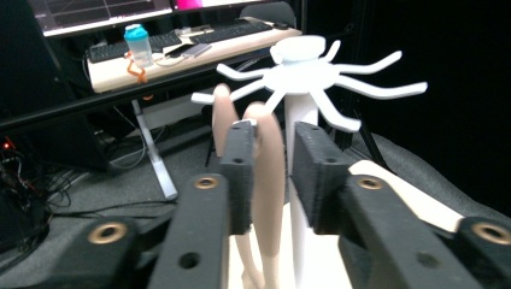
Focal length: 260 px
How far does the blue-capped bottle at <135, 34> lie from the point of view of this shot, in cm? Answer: 102.3 cm
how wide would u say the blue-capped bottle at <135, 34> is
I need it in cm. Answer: 8.0 cm
